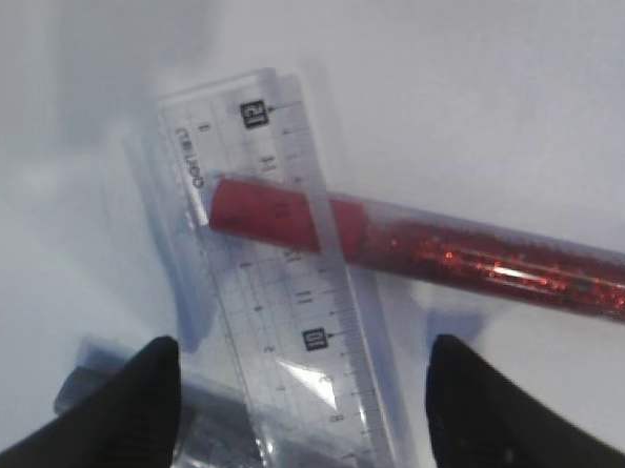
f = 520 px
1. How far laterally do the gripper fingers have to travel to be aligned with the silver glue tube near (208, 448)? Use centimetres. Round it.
left: 2
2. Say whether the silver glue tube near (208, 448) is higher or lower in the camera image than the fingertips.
lower
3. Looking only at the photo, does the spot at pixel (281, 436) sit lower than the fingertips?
yes
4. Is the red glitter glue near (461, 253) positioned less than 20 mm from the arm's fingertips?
no
